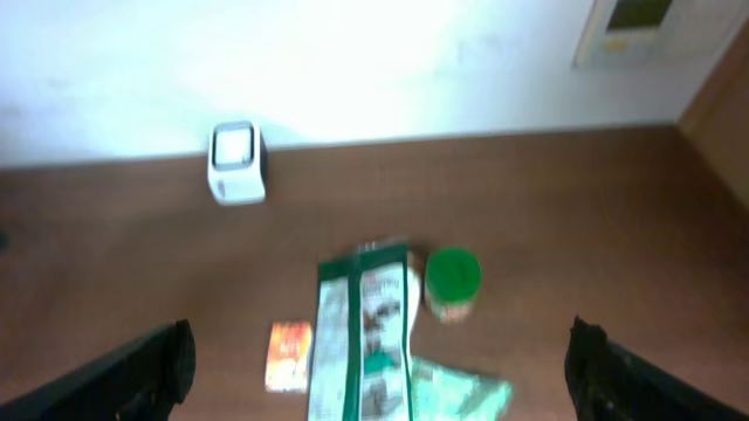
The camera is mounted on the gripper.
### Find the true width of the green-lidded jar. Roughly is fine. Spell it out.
six centimetres

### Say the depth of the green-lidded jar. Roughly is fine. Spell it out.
forty-six centimetres

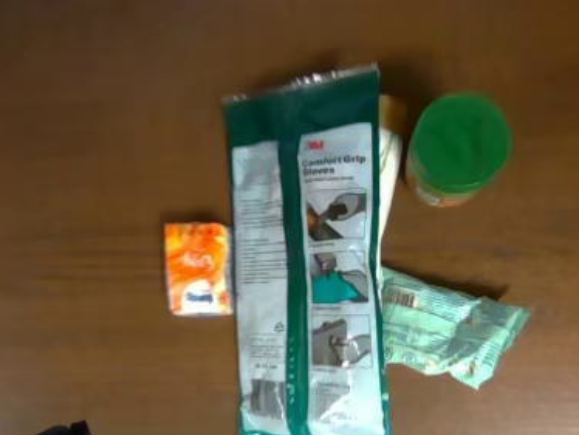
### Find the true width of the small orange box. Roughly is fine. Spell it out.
five centimetres

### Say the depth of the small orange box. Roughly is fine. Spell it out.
forty-one centimetres

